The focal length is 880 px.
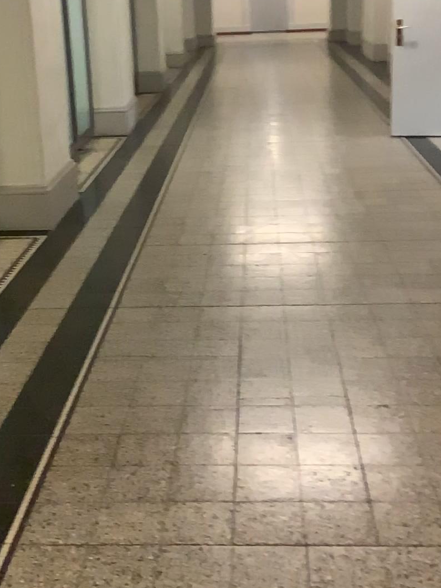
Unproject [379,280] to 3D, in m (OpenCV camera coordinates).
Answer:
(0.79, -0.07, 4.43)

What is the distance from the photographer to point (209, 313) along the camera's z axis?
4.11 m

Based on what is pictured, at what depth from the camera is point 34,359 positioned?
12.1ft

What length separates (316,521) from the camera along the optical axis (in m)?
2.61

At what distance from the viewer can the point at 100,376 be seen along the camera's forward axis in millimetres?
3534

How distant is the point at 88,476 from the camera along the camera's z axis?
2.86 metres

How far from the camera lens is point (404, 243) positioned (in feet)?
16.3

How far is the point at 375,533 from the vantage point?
8.33ft

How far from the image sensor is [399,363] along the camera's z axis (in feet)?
11.6

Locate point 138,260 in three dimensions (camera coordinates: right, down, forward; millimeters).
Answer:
(-454, -188, 4861)

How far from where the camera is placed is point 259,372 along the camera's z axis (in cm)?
353
